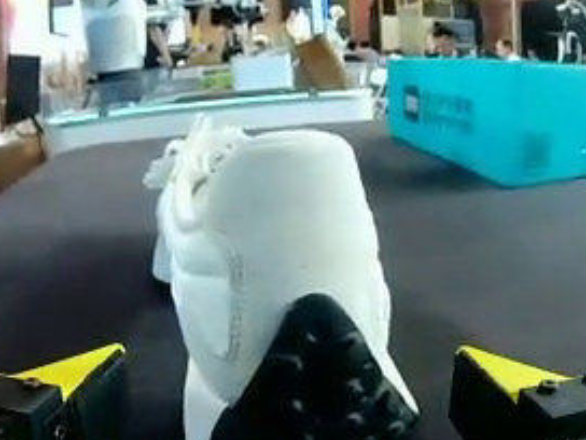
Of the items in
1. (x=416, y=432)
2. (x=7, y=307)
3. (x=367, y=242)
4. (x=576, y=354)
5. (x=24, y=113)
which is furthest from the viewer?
(x=24, y=113)

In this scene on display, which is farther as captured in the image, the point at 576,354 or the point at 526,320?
the point at 526,320

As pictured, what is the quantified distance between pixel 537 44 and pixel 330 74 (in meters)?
5.31

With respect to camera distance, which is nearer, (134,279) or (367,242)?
(367,242)

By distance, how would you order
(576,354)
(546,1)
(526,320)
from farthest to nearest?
(546,1), (526,320), (576,354)

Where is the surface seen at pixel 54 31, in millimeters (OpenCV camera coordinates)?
(-3005, -2324, 4776)

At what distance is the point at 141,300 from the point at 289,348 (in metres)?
0.19

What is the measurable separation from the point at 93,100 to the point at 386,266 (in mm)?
2011

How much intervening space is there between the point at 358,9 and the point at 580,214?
22.456ft

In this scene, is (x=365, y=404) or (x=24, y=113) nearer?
(x=365, y=404)

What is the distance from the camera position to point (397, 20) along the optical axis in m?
6.19

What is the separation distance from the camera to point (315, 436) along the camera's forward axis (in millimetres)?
135

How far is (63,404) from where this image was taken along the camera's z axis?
0.08 meters

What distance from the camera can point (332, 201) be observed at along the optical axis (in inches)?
4.77

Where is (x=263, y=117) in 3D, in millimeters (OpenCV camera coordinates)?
(-93, -326, 1421)

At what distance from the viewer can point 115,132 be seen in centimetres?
136.1

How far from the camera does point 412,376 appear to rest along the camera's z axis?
20.7 cm

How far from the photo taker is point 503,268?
301 mm

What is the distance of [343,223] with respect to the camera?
0.12 m

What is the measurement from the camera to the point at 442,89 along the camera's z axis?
0.58 m

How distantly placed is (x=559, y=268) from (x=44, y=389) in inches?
12.69

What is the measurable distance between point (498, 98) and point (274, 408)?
45.0 cm

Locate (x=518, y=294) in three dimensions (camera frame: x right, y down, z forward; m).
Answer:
(0.145, 0.050, 0.266)
